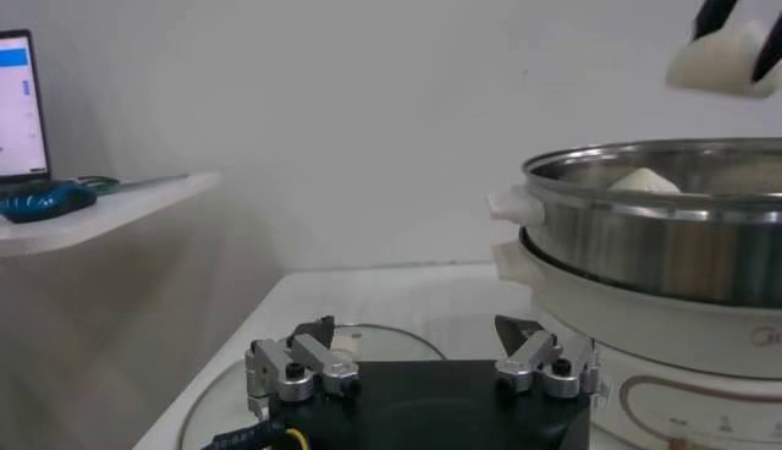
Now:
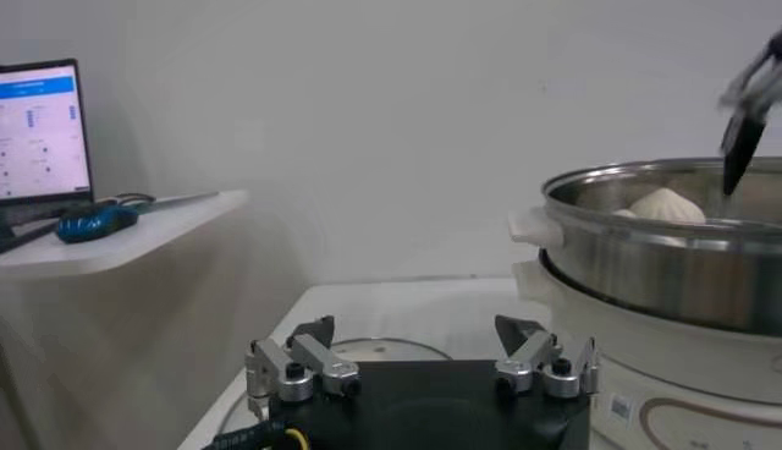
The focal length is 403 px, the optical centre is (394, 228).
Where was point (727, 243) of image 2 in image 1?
[708, 213]
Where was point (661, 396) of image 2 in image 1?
[641, 374]
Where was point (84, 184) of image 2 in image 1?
[41, 165]
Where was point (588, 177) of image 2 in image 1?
[568, 159]
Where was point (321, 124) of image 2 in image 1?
[297, 104]
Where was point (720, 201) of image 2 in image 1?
[699, 181]
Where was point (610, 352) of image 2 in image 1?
[591, 332]
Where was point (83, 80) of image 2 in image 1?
[38, 54]
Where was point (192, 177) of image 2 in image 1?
[160, 160]
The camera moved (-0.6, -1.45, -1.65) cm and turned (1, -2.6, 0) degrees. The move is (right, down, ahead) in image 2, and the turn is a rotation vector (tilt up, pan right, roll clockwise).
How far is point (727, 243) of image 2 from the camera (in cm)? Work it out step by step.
Same point in image 1: (708, 213)
Lens distortion: small
Without the rotation = (708, 213) rotated by (-1, 2.6, 0) degrees = (738, 220)
Disparity in y = 220 - 243 = -23 px
Pixels from centre = 220 - 228 = -8 px
Depth = (focal length × move down - pixels from centre × move ahead) / disparity = (403 × (-1.45) - (-8) × (-1.65)) / (-23) = (-584.35 - 13.2) / (-23) = -597.55 / (-23) = 26.0 cm
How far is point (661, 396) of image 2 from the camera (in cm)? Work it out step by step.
Same point in image 1: (641, 374)
Lens distortion: small
Without the rotation = (641, 374) rotated by (-1, 2.6, 0) degrees = (669, 387)
Disparity in y = 387 - 396 = -9 px, too small to triangulate
Depth ≈ 30.6 cm
